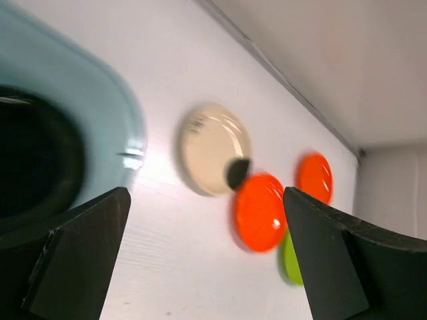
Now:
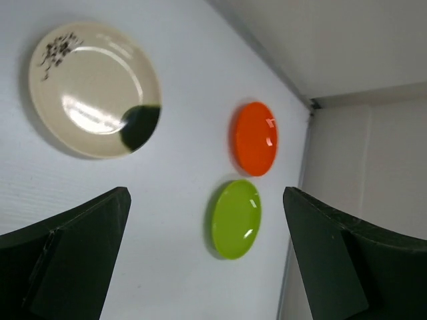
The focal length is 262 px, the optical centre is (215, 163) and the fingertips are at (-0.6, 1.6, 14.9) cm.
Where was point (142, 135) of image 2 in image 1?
[238, 179]
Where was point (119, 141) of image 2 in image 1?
[225, 184]
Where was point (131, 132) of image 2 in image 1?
[232, 177]
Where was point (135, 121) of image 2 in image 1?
[235, 171]
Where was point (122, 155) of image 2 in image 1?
[227, 194]
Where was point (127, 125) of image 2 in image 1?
[230, 173]
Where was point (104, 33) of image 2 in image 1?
[222, 113]
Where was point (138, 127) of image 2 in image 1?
[237, 174]
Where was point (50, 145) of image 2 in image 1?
[188, 186]
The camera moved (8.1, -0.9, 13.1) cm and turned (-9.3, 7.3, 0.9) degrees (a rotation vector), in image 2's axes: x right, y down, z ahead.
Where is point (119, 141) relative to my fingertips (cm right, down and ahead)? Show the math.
In image 1: (225, 184)
Lens distortion: small
With the camera's turn undone = (225, 184) rotated by (9.3, -7.3, -0.9) degrees = (191, 141)
Shift in x = 191 − 119 = 72 px
Pixels from centre = 191 − 215 = -24 px
Depth = (focal length × move right − pixels from centre × move ahead) / shift = (262 × 8.1 − (-24) × 13.1) / 72 = (2122.2 − (-314.4)) / 72 = 2436.6 / 72 = 33.8 cm
Right of the camera = (x − centre x) × depth / focal length = (119 − 215) × 33.8 / 262 = -12.4 cm
Down from the camera = (y − centre y) × depth / focal length = (141 − 163) × 33.8 / 262 = -2.8 cm
Offset = (right, down, depth) − fingertips = (-12.4, -2.8, 33.8) − (-0.6, 1.6, 14.9) = (-11.8, -4.4, 18.9) cm
If I closed now, would that point be between the fingertips? no
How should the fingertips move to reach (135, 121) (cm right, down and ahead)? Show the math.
In image 1: (235, 171)
Lens distortion: small
With the camera's turn undone = (235, 171) rotated by (9.3, -7.3, -0.9) degrees = (201, 128)
Shift in x = 201 − 135 = 66 px
Pixels from centre = 201 − 215 = -14 px
Depth = (focal length × move right − pixels from centre × move ahead) / shift = (262 × 8.1 − (-14) × 13.1) / 66 = (2122.2 − (-183.4)) / 66 = 2305.6 / 66 = 34.9 cm
Right of the camera = (x − centre x) × depth / focal length = (135 − 215) × 34.9 / 262 = -10.7 cm
Down from the camera = (y − centre y) × depth / focal length = (121 − 163) × 34.9 / 262 = -5.6 cm
Offset = (right, down, depth) − fingertips = (-10.7, -5.6, 34.9) − (-0.6, 1.6, 14.9) = (-10.1, -7.2, 20.0) cm
If I closed now, would that point be between the fingertips? no
